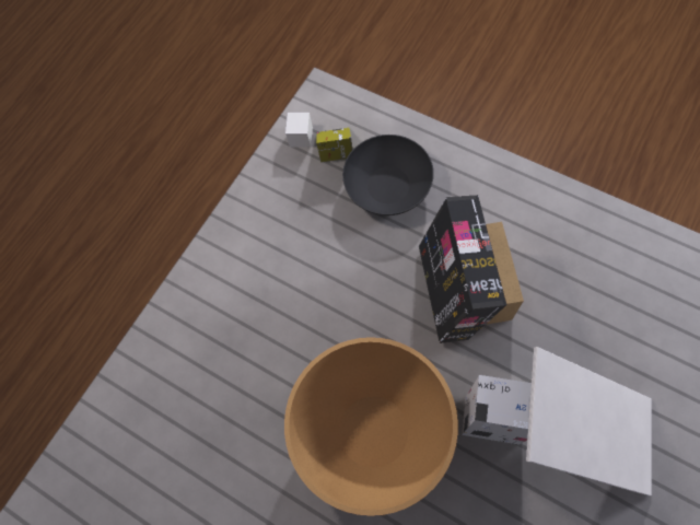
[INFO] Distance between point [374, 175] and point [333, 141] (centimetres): 7.0
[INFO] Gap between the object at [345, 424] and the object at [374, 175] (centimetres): 17.0
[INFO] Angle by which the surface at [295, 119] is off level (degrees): 0
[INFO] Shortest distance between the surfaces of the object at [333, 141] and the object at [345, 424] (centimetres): 26.5
